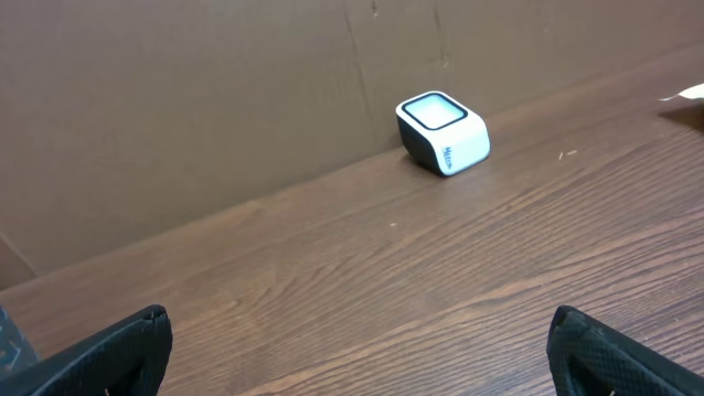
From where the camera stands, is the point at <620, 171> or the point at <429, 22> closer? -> The point at <620, 171>.
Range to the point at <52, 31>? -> Around 48.1 cm.
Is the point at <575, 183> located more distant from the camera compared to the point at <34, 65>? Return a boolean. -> False
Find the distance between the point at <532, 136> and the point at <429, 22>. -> Around 24.2 cm.
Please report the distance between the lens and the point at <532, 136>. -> Around 53.6 cm.
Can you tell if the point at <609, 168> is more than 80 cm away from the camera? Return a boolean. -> False
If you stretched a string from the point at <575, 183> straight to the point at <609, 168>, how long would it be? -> Around 5.0 cm.
